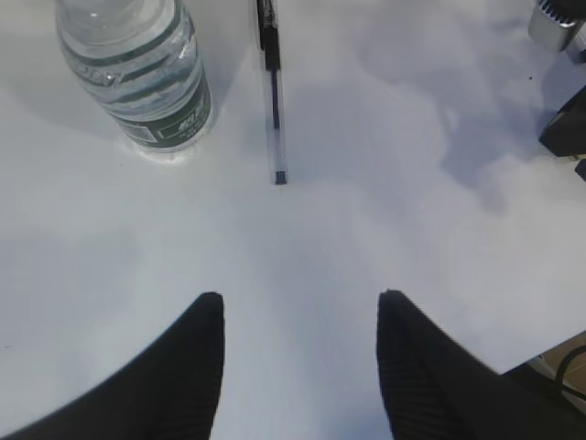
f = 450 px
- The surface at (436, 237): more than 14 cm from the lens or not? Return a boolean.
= true
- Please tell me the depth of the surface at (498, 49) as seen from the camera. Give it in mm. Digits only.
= 350
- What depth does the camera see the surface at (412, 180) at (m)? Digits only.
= 0.328
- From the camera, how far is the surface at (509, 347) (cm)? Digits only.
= 32.0
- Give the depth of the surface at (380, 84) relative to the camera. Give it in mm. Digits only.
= 335
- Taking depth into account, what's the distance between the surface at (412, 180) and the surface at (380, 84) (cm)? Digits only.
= 7.5
